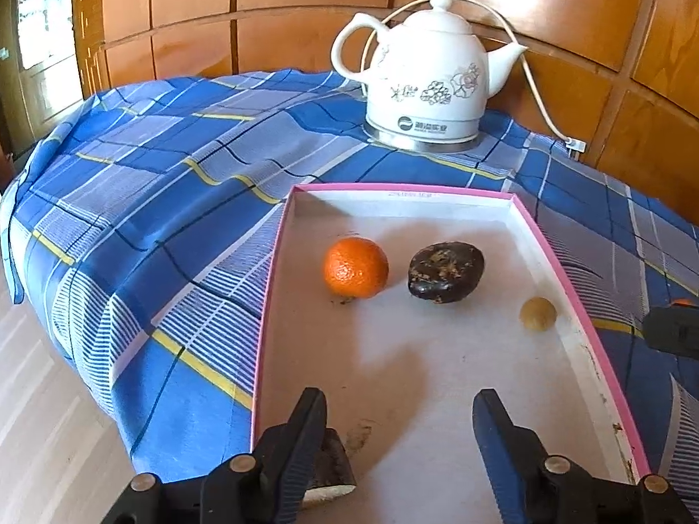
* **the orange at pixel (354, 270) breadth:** 0.04 m
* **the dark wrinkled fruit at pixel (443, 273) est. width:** 0.05 m
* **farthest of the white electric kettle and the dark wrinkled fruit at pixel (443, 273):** the white electric kettle
